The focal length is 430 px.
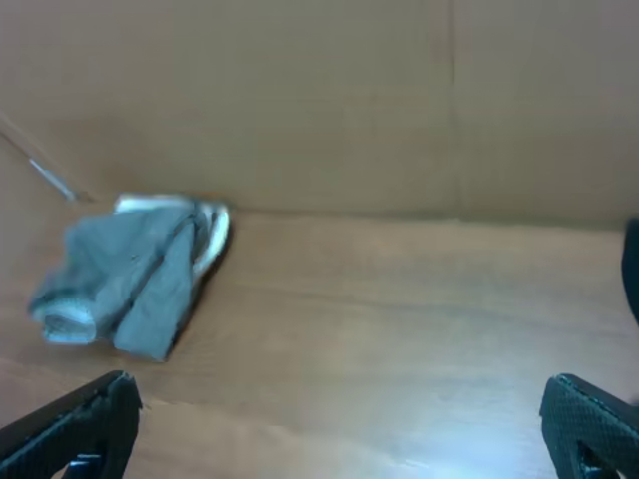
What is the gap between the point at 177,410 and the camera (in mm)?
668

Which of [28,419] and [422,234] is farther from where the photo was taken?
[422,234]

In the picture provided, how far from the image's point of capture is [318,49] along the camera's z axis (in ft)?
1.739

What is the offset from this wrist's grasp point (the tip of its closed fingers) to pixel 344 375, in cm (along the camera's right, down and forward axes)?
(3.2, 16.3, 52.9)

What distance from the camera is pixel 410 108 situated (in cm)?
56.8

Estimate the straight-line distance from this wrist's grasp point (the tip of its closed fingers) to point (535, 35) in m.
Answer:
0.487

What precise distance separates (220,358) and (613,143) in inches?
25.27

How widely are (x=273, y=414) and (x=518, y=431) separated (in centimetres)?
32.7

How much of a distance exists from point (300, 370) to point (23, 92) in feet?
2.152

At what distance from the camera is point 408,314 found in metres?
0.650

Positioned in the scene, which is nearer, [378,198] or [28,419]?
[28,419]

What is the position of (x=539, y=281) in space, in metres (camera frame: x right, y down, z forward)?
(0.325, 0.062, 0.619)

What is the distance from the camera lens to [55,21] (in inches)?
23.55

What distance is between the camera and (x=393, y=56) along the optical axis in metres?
0.511

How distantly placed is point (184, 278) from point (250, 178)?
21.3 centimetres

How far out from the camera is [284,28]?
51.8 centimetres

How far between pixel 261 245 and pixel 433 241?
1.031 feet

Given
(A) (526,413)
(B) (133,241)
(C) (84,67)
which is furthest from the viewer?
(B) (133,241)

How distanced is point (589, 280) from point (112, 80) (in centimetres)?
76.6

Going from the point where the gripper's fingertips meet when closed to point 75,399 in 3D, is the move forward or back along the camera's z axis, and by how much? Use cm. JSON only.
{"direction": "back", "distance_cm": 1.7}

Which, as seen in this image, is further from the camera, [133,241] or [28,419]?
[133,241]

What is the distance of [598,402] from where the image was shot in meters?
0.074

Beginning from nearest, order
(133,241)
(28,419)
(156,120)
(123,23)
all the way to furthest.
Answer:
(28,419) < (123,23) < (156,120) < (133,241)

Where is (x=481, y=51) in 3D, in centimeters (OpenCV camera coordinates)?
(18.3, -21.3, 47.6)

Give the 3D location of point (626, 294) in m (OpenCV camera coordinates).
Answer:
(0.423, 0.076, 0.571)

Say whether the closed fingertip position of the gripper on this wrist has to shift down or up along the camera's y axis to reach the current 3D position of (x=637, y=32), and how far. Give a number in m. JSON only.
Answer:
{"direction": "up", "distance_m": 0.244}

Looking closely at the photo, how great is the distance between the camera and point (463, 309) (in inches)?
24.77
